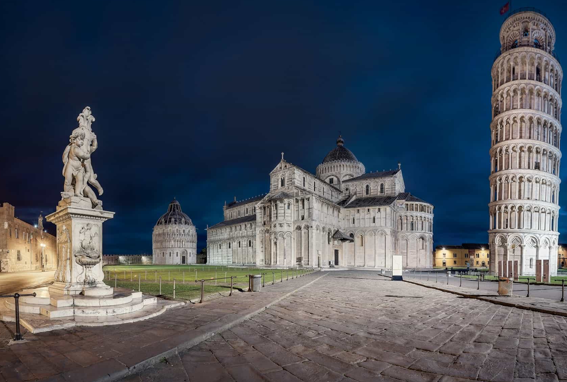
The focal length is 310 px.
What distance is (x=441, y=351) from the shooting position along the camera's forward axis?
16.9 feet

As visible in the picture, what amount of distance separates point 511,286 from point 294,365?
12.5 m

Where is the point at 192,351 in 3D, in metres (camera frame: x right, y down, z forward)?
(-1.51, 2.68, 5.17)

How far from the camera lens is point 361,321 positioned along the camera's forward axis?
24.4ft

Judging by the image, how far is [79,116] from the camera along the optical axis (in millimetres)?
9159

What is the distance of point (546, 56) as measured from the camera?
36.3 m

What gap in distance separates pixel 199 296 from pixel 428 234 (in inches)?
1898

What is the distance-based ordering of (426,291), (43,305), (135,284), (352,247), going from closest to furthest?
1. (43,305)
2. (426,291)
3. (135,284)
4. (352,247)

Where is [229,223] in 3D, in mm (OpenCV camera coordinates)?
(-12476, 7756, 72328)

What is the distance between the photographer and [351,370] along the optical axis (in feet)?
14.1

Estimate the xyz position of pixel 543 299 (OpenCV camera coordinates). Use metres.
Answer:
(10.04, 4.20, 11.35)

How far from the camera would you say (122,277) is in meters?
26.0

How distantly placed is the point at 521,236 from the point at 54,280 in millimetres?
42930

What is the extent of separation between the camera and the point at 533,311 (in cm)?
919

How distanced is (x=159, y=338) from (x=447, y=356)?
195 inches

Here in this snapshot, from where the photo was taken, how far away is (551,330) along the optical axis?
665 centimetres

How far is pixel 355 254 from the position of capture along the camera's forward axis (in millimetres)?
48710

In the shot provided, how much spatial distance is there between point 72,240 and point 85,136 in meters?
2.93

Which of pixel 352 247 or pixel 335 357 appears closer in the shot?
pixel 335 357

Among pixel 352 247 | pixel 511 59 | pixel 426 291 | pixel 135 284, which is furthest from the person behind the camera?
pixel 352 247

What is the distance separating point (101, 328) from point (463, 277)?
28.6m

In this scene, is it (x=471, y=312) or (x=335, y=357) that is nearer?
(x=335, y=357)
